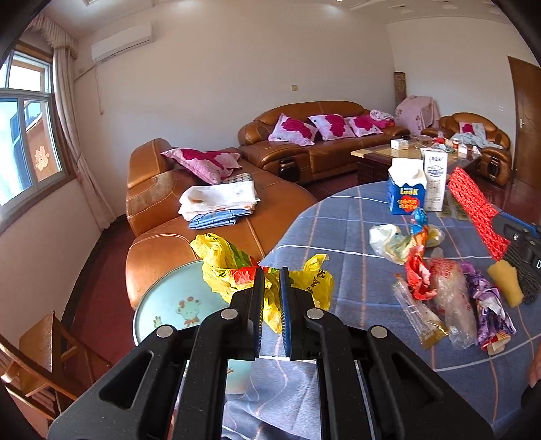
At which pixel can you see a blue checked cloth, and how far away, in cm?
(338,220), 37.8 cm

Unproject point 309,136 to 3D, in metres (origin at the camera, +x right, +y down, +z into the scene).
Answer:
(0.424, -0.937, 2.112)

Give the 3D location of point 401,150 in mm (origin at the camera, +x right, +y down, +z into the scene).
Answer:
(1018, -556, 1323)

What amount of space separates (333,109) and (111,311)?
10.414ft

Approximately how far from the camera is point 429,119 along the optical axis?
8.261 feet

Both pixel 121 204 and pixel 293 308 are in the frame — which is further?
pixel 121 204

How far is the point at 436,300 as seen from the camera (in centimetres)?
17.3

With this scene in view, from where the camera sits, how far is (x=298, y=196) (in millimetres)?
1005

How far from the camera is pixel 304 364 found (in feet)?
0.528

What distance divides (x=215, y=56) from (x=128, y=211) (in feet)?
7.155

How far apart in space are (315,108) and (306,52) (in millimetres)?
982

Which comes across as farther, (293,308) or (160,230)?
(160,230)

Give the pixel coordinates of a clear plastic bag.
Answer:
(453, 304)

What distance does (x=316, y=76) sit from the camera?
97.02 inches

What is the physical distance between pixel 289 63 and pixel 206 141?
5.251ft

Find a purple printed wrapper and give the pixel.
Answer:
(490, 304)

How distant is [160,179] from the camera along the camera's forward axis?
3.552ft

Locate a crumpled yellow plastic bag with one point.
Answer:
(236, 270)

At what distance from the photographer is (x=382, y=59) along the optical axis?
2700 mm

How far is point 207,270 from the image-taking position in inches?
5.72

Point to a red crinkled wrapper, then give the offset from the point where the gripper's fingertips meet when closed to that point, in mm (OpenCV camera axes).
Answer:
(417, 274), offset (168, 25, 60)

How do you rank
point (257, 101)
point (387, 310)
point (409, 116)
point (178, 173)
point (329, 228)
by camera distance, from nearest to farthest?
point (387, 310), point (329, 228), point (178, 173), point (257, 101), point (409, 116)
